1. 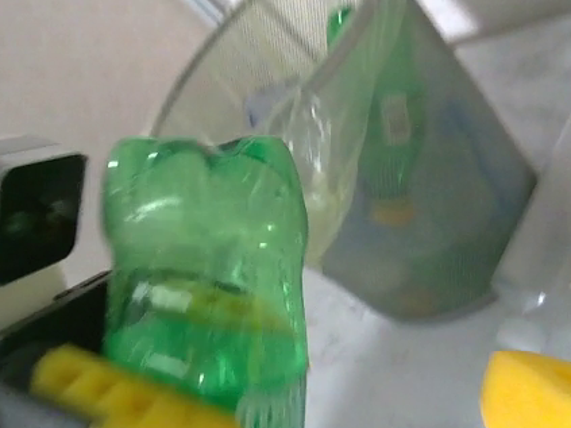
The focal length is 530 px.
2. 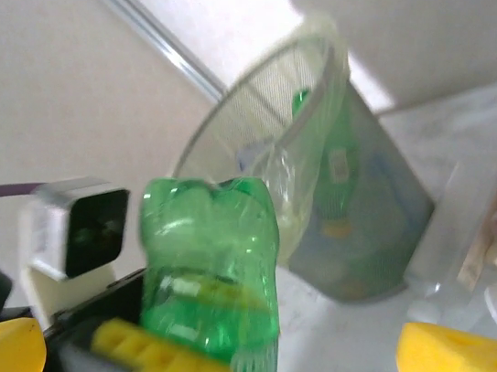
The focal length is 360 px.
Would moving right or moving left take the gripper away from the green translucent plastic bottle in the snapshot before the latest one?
left
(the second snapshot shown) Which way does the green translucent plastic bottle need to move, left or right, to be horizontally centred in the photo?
left
